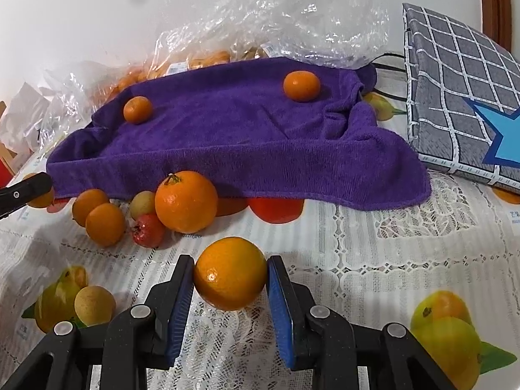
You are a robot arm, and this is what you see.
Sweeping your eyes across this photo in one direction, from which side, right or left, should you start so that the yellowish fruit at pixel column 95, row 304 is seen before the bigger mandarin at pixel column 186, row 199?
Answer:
left
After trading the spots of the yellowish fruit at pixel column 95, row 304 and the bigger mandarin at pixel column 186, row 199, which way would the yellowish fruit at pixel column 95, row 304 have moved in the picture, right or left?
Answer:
right
